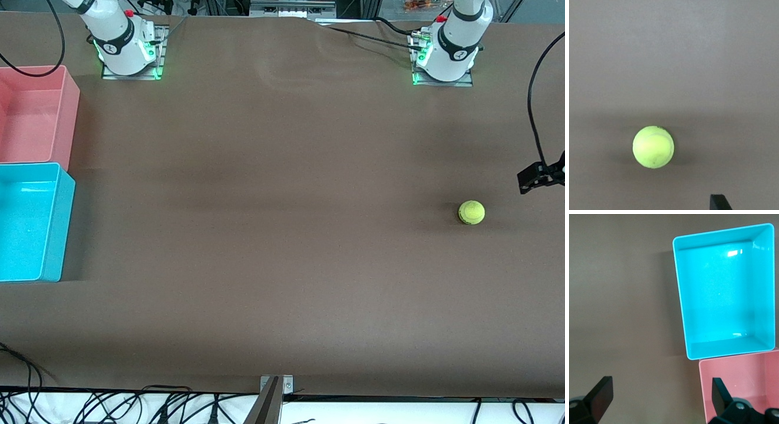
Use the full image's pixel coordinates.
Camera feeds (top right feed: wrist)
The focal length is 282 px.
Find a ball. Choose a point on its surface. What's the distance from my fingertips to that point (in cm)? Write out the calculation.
Where the fingertips would meet: at (628, 200), depth ≈ 16.4 cm
Ball: at (652, 146), depth ≈ 42.6 cm
Ahead = object depth − fingertip depth = 42.6 − 16.4 = 26.2 cm
Right of the fingertips ≈ 2.1 cm
Down from the fingertips ≈ 1.7 cm
Distance = √(ahead² + right² + down²) = √(26.2² + 2.1² + 1.7²) = 26.3 cm
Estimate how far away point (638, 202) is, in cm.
49.1
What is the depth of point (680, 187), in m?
0.483
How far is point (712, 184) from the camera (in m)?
0.478
